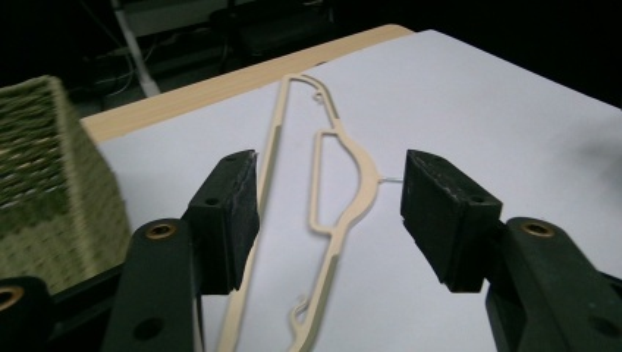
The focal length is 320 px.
closer one (pixel (417, 336), pixel (540, 134)) - pixel (417, 336)
further back: pixel (480, 310) or pixel (496, 327) - pixel (480, 310)
more remote of pixel (35, 16) and pixel (396, 197) - pixel (35, 16)
pixel (38, 150) distance from lens - 30 cm
